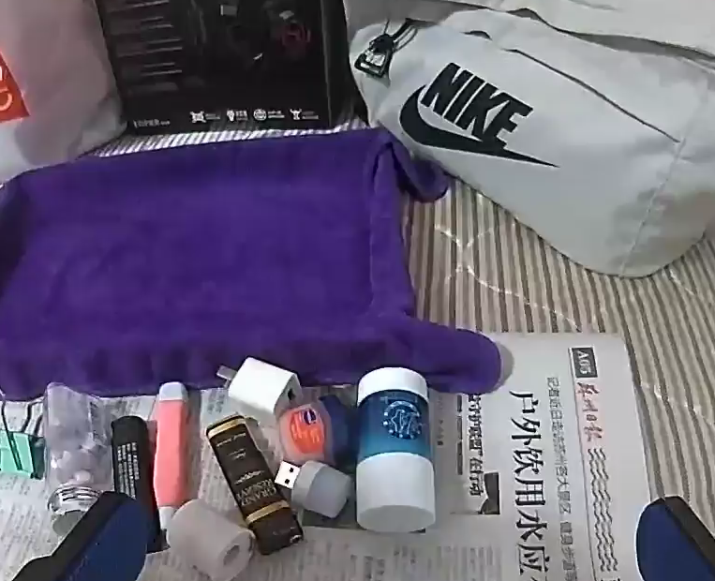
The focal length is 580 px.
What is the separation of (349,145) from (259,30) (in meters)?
0.139

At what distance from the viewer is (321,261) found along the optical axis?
386 millimetres

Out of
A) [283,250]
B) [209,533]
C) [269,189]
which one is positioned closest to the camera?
[209,533]

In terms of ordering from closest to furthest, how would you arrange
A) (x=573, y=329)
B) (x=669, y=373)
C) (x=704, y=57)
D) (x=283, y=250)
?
(x=704, y=57) → (x=669, y=373) → (x=573, y=329) → (x=283, y=250)

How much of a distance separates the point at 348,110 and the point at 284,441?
37.3 cm

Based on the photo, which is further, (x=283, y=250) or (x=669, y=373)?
(x=283, y=250)

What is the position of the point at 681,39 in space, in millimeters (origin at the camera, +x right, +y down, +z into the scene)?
(174, -141, 258)

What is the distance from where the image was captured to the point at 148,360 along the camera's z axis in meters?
0.308

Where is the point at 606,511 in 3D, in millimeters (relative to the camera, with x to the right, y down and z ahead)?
(122, 108, 250)

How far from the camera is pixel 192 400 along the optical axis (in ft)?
1.041

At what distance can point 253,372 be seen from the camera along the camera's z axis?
29.7cm

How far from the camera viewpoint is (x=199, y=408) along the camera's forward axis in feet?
1.031

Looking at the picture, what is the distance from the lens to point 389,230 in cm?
35.8

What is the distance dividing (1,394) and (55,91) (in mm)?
291

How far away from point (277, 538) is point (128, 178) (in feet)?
1.084

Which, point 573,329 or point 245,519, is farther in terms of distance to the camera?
point 573,329

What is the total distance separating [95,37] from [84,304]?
10.92 inches

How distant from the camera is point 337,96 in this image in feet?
1.697

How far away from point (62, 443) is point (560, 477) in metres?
0.259

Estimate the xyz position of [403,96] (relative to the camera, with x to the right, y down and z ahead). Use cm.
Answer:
(3.5, -15.4, 43.7)

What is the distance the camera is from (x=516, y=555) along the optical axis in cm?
24.2

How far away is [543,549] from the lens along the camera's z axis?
9.54 inches

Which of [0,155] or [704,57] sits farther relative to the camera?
[0,155]
